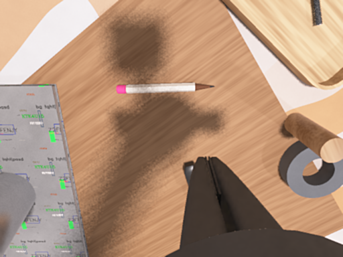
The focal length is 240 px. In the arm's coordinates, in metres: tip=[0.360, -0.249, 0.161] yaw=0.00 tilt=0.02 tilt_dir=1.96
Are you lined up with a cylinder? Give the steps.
Cylinder: at (315, 137)
Where the gripper would land: (191, 102)
Gap right in the image ~ 0.098 m
Gap up in the image ~ -0.015 m
Image right, in the arm's axes = (cos(yaw), sin(yaw)) = (cos(0.00), sin(0.00)) = (1.000, 0.000)
Image up, in the arm's axes = (-sin(yaw), cos(yaw)) = (0.000, 1.000)
Move = gap right * image right + gap up * image up = 0.098 * (1.000, 0.000) + (-0.015) * (0.000, 1.000) = (0.098, -0.015) m
Target = tip + move = (0.360, -0.249) + (0.098, -0.015) = (0.458, -0.264) m
Distance to move = sqrt(0.098**2 + (-0.015)**2) = 0.099 m
Lined up (within 0.02 m)? 0.099 >= 0.02, so no
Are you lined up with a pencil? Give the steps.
Pencil: at (161, 87)
Where the gripper would land: (191, 102)
Gap right in the image ~ -0.029 m
Gap up in the image ~ 0.016 m
Image right, in the arm's axes = (cos(yaw), sin(yaw)) = (cos(0.00), sin(0.00)) = (1.000, 0.000)
Image up, in the arm's axes = (-sin(yaw), cos(yaw)) = (0.000, 1.000)
Move = gap right * image right + gap up * image up = -0.029 * (1.000, 0.000) + 0.016 * (0.000, 1.000) = (-0.029, 0.016) m
Target = tip + move = (0.360, -0.249) + (-0.029, 0.016) = (0.331, -0.233) m
Distance to move = sqrt((-0.029)**2 + 0.016**2) = 0.033 m
Lined up (within 0.02 m)? 0.033 >= 0.02, so no
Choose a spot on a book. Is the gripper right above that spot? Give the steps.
Book: at (45, 170)
Where the gripper would land: (191, 102)
Gap right in the image ~ -0.156 m
Gap up in the image ~ -0.074 m
Image right, in the arm's axes = (cos(yaw), sin(yaw)) = (cos(0.00), sin(0.00)) = (1.000, 0.000)
Image up, in the arm's axes = (-sin(yaw), cos(yaw)) = (0.000, 1.000)
Move = gap right * image right + gap up * image up = -0.156 * (1.000, 0.000) + (-0.074) * (0.000, 1.000) = (-0.156, -0.074) m
Target = tip + move = (0.360, -0.249) + (-0.156, -0.074) = (0.204, -0.323) m
Distance to move = sqrt((-0.156)**2 + (-0.074)**2) = 0.173 m
Lined up (within 0.02 m)? 0.173 >= 0.02, so no
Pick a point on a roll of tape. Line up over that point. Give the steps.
Roll of tape: at (314, 181)
Where the gripper would land: (191, 102)
Gap right in the image ~ 0.134 m
Gap up in the image ~ -0.083 m
Image right, in the arm's axes = (cos(yaw), sin(yaw)) = (cos(0.00), sin(0.00)) = (1.000, 0.000)
Image up, in the arm's axes = (-sin(yaw), cos(yaw)) = (0.000, 1.000)
Move = gap right * image right + gap up * image up = 0.134 * (1.000, 0.000) + (-0.083) * (0.000, 1.000) = (0.134, -0.083) m
Target = tip + move = (0.360, -0.249) + (0.134, -0.083) = (0.494, -0.332) m
Distance to move = sqrt(0.134**2 + (-0.083)**2) = 0.158 m
Already lined up (within 0.02 m)? 0.158 >= 0.02, so no
